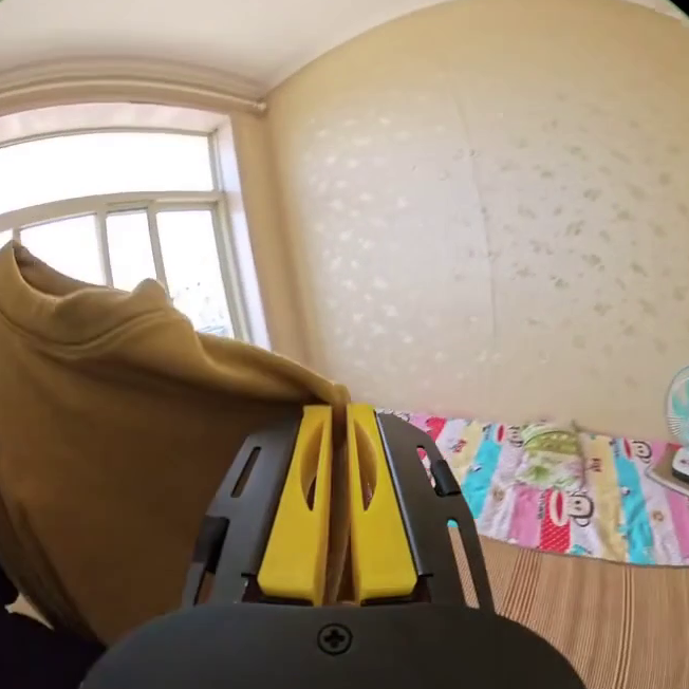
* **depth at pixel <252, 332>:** 2.59 m
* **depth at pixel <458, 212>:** 1.72 m
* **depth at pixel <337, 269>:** 2.33 m
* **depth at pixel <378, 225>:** 2.05 m
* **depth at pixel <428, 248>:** 1.88 m
